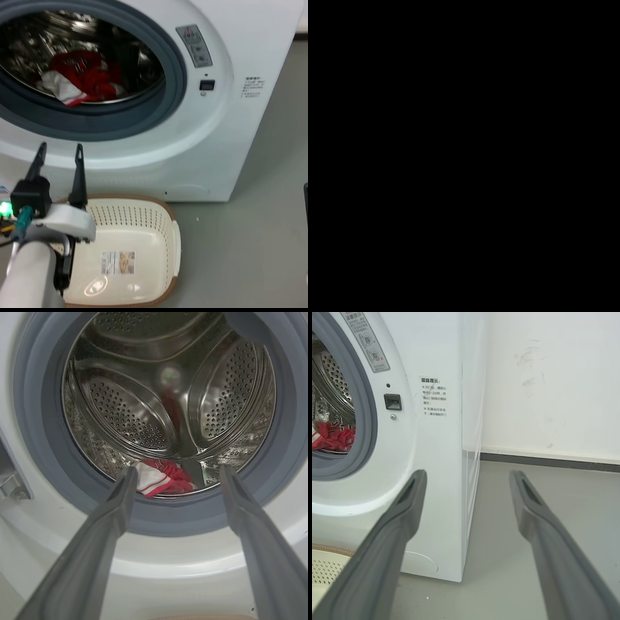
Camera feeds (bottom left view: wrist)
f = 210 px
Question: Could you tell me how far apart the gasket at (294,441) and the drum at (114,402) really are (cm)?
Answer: 51.4 cm

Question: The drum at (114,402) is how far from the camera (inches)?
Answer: 24.7 in

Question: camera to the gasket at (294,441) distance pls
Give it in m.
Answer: 0.224 m

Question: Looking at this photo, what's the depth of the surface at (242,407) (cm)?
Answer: 58.9 cm

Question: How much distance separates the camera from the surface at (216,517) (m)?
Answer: 0.298 m

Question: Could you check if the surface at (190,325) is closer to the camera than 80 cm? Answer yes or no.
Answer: Yes

